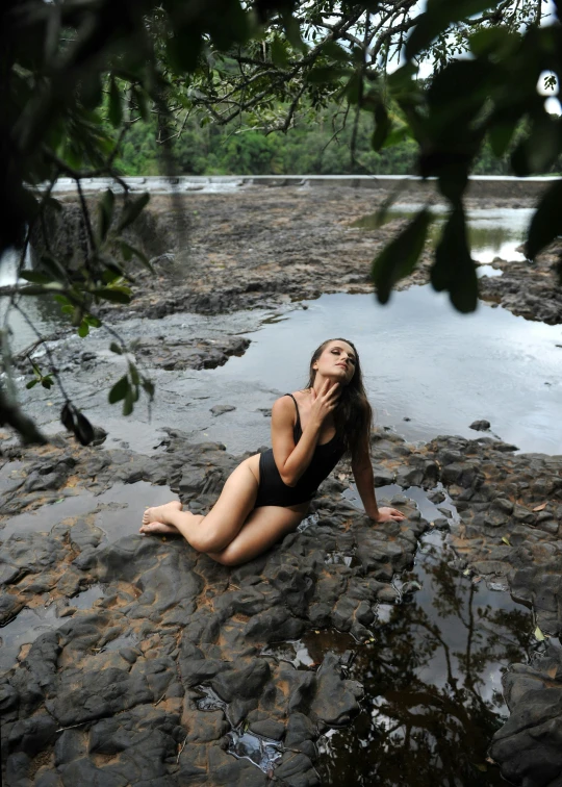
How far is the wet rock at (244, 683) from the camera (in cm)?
226.4
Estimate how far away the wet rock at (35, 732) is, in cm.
204.7
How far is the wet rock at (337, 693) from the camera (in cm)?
222.7
